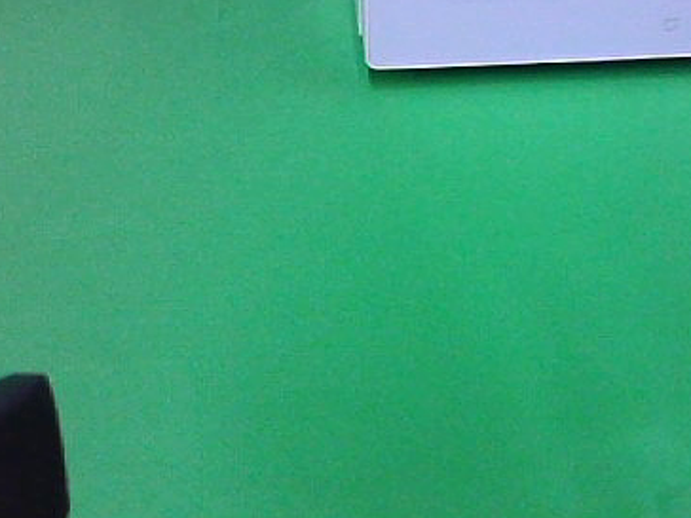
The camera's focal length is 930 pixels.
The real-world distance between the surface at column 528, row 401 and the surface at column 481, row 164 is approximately 15.0cm.
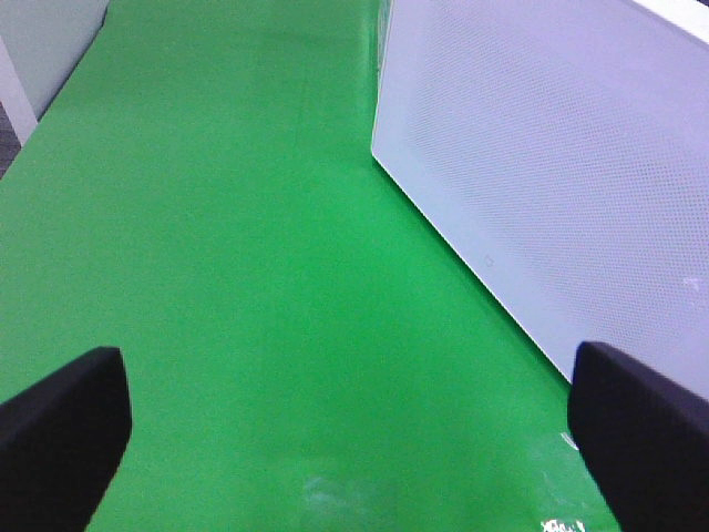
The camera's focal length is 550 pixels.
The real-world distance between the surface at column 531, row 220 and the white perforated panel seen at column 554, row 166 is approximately 4.7cm.
